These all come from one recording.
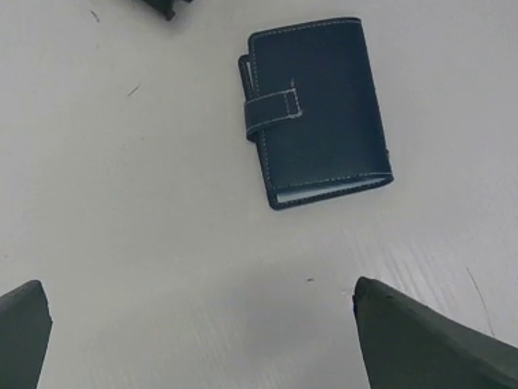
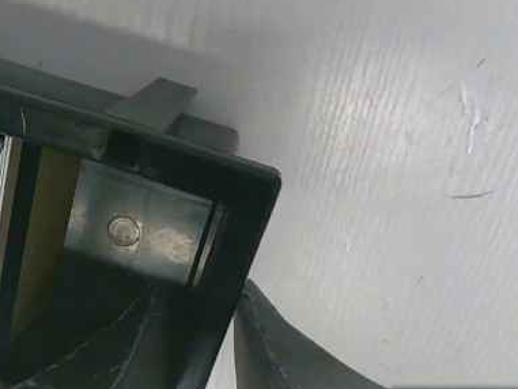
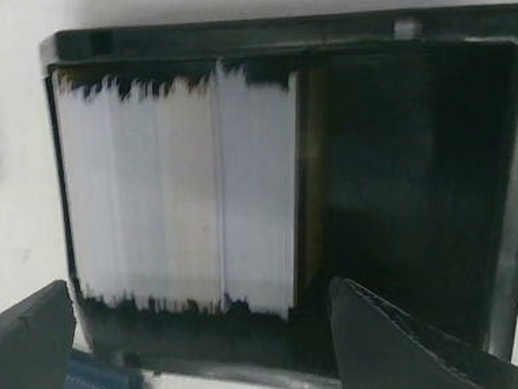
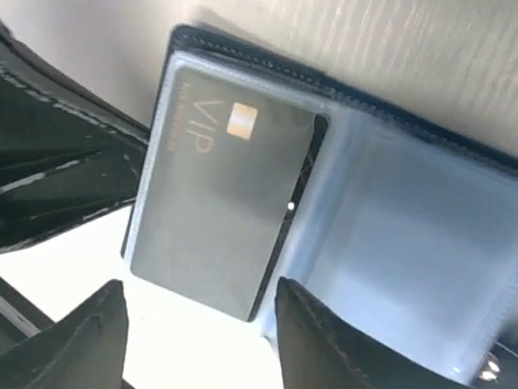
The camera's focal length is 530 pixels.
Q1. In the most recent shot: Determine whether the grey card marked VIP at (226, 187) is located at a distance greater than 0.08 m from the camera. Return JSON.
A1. {"value": true}

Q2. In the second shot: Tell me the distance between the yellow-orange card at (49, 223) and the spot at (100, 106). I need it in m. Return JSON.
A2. {"value_m": 0.041}

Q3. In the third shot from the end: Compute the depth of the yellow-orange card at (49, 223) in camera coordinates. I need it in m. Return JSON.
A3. {"value_m": 0.167}

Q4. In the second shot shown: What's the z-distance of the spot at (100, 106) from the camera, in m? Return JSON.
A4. {"value_m": 0.168}

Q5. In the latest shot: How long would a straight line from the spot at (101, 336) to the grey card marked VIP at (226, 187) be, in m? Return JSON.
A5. {"value_m": 0.094}

